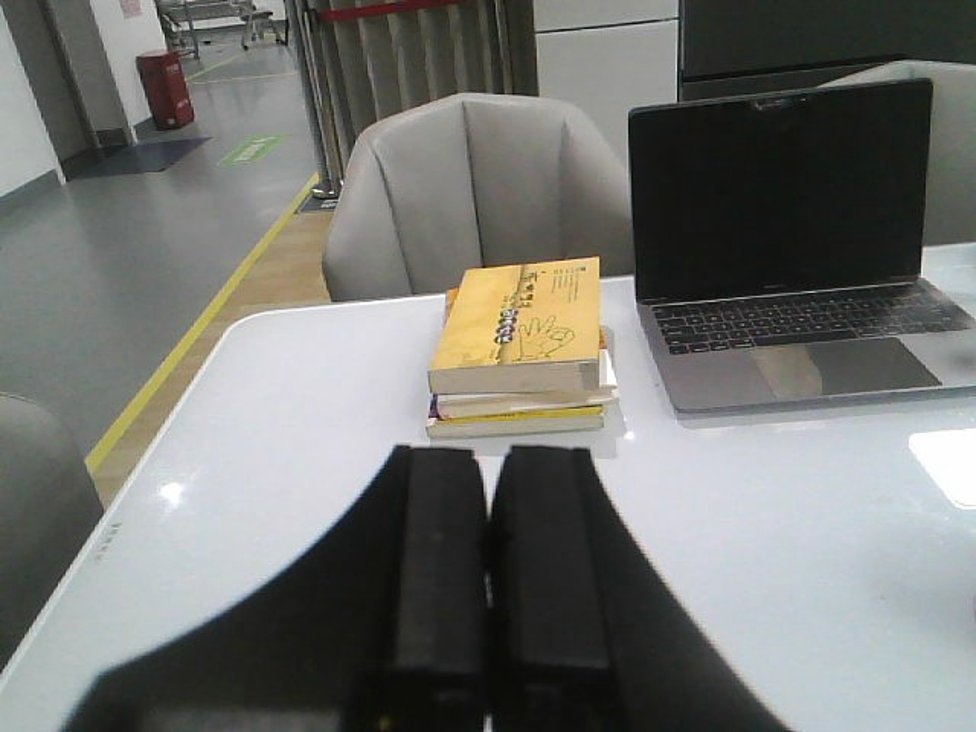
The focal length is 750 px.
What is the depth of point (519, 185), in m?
1.146
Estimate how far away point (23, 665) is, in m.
0.484
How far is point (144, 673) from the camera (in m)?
0.061
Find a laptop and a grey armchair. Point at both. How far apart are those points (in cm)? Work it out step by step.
Laptop: at (784, 296), depth ~ 79.4 cm
Grey armchair: at (462, 182), depth ~ 115.1 cm
Offset across the image ~ 40.2 cm
Depth offset = 115.1 - 79.4 = 35.7 cm
Distance = sqrt(offset across the image**2 + depth offset**2) = sqrt(40.2**2 + 35.7**2) = 53.8 cm
